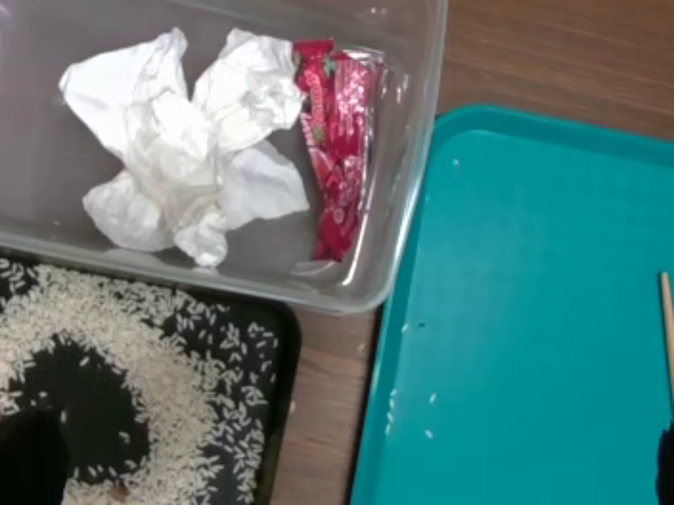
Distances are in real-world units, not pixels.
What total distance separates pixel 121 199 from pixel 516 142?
257 millimetres

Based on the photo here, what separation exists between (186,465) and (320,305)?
0.135 metres

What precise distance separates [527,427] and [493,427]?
0.023 m

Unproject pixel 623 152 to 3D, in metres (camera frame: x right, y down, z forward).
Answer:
(0.200, -0.070, 0.421)

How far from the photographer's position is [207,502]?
0.391 meters

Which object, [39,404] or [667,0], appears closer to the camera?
[39,404]

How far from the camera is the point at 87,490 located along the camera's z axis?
0.387 metres

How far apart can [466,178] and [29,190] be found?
0.279 metres

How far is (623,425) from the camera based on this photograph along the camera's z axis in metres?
0.413

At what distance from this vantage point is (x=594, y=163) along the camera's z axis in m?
0.422

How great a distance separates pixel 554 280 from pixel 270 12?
258mm

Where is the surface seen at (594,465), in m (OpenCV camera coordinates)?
(0.171, 0.141, 0.410)

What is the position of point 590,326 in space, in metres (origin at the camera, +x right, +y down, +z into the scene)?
(0.172, 0.050, 0.415)

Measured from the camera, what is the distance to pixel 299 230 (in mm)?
398

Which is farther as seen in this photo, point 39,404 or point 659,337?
point 659,337

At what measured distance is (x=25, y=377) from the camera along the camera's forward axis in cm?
38.7

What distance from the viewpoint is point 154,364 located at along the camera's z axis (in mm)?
393

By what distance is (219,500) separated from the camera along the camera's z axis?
39.1cm

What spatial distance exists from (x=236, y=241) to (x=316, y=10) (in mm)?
156

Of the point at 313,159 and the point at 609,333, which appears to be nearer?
the point at 313,159

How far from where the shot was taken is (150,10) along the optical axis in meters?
0.401
